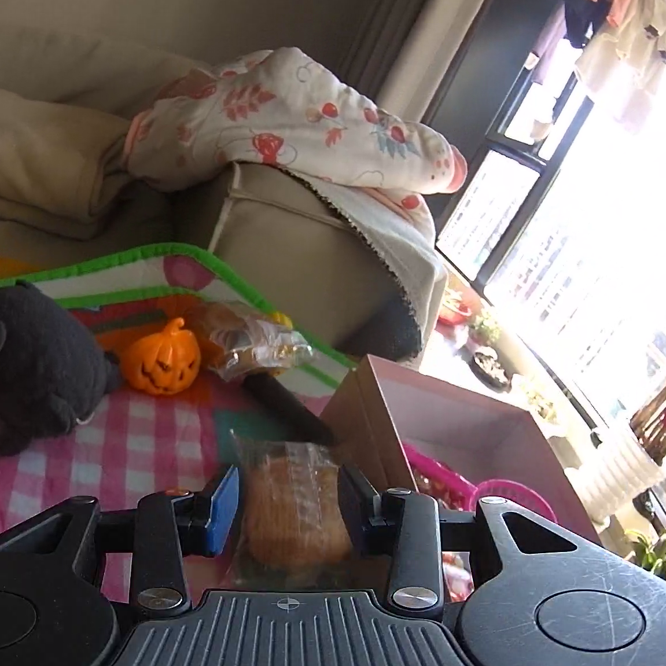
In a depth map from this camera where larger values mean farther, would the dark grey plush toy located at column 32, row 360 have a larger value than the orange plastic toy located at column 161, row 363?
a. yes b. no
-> b. no
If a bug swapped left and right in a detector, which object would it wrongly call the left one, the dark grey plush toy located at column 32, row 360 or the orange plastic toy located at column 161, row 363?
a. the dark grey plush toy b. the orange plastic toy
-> b. the orange plastic toy
